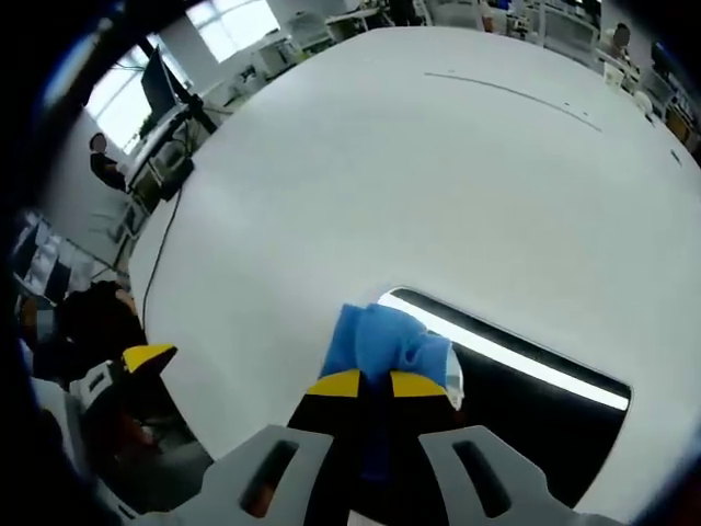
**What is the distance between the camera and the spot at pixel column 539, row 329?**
Roughly 11.7 centimeters

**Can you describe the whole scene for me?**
A gripper with yellow-and-black fingertips is at a large white table, with a crumpled blue item at its tips and a shiny black rectangular object beside it. Around the table is a bright room with windows, desks and equipment. A few people can be seen in the background.

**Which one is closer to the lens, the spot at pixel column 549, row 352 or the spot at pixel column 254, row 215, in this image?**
The spot at pixel column 549, row 352

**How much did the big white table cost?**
I can't tell its price from the photo.

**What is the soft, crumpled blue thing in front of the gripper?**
A bunched-up blue cloth, it seems.

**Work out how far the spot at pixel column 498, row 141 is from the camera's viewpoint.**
Roughly 18.3 centimeters

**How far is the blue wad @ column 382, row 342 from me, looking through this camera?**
Roughly 10.9 centimeters

